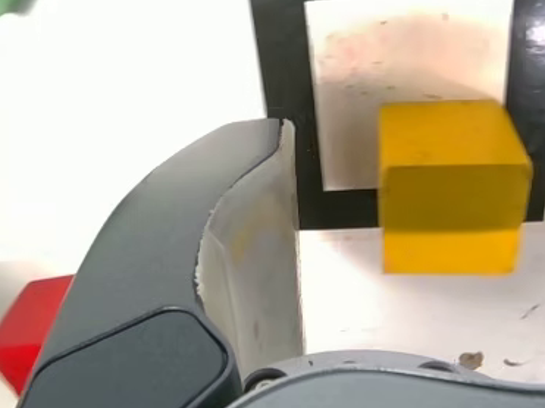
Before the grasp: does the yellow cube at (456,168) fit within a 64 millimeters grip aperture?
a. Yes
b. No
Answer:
a
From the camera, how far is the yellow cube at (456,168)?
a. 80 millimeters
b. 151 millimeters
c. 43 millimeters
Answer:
b
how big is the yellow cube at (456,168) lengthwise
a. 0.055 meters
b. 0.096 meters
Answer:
a
